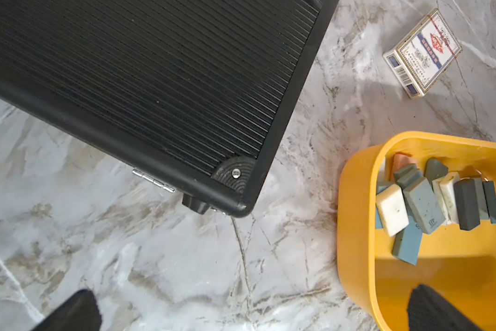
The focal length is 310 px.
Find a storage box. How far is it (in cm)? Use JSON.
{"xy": [427, 49], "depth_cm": 35.1}
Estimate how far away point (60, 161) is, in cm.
23.6
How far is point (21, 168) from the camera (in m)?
0.23
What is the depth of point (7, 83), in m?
0.18
